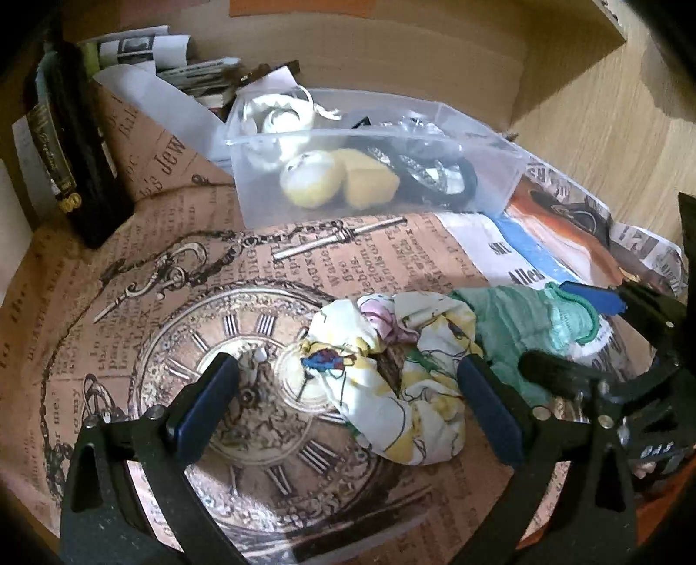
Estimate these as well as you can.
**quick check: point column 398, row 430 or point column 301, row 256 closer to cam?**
point column 398, row 430

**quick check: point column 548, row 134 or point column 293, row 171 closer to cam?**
point column 293, row 171

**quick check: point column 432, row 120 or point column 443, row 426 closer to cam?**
point column 443, row 426

